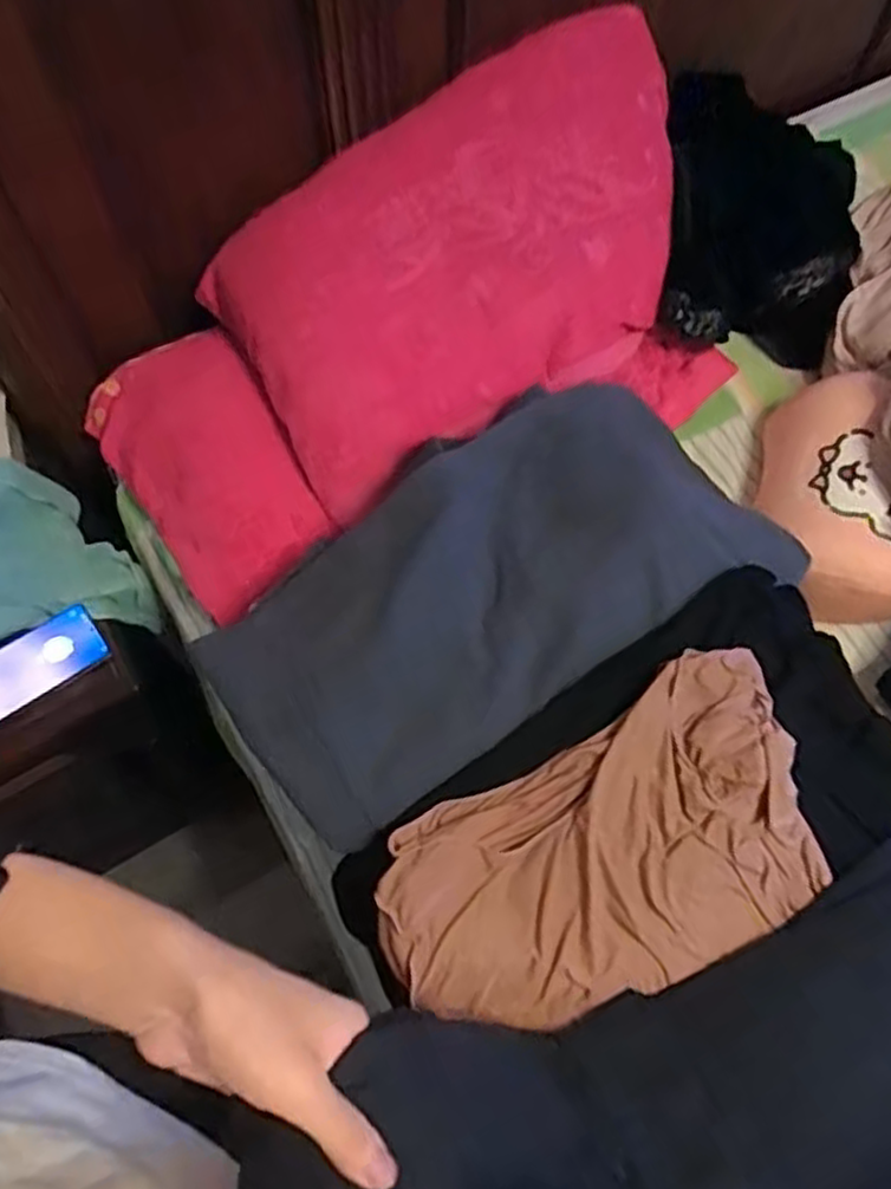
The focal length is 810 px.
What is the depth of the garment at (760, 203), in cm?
99.9
